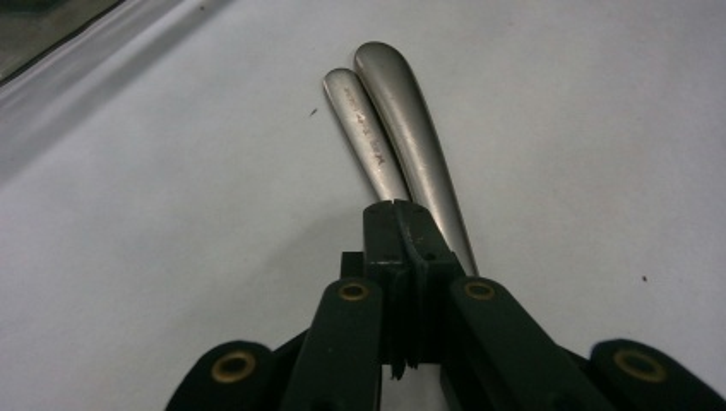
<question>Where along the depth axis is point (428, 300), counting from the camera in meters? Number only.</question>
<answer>0.064</answer>
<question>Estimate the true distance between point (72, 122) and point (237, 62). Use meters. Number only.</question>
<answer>0.053</answer>
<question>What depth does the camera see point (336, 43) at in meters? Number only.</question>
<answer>0.133</answer>
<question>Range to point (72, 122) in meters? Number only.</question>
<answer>0.112</answer>
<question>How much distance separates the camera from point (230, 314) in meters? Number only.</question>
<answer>0.101</answer>
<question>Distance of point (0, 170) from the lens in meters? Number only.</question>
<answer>0.105</answer>
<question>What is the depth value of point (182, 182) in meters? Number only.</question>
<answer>0.111</answer>
